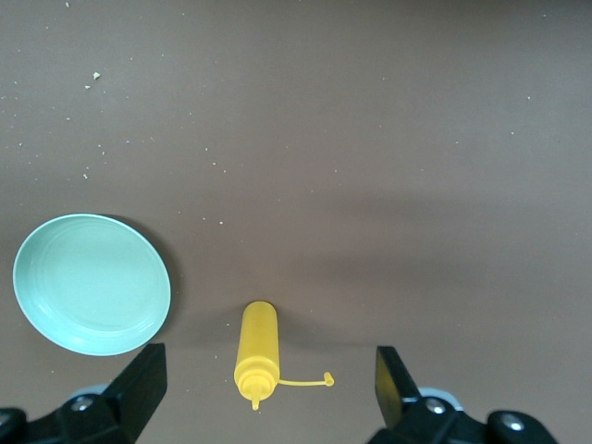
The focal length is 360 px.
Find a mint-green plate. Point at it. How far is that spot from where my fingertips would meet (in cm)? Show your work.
Where the fingertips would meet: pixel (274, 354), depth: about 16.4 cm
Mint-green plate: pixel (91, 281), depth: about 48.0 cm
Forward = object depth - fingertip depth = 48.0 - 16.4 = 31.6 cm
Right of the fingertips: about -26.9 cm
Down from the fingertips: about 1.9 cm
Straight-line distance = sqrt(forward^2 + right^2 + down^2) = sqrt(31.6^2 + (-26.9)^2 + 1.9^2) = 41.5 cm
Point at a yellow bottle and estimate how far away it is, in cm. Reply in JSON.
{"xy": [257, 358], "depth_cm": 37.2}
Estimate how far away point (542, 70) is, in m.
0.441
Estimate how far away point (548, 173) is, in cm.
47.2
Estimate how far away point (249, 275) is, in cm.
49.1
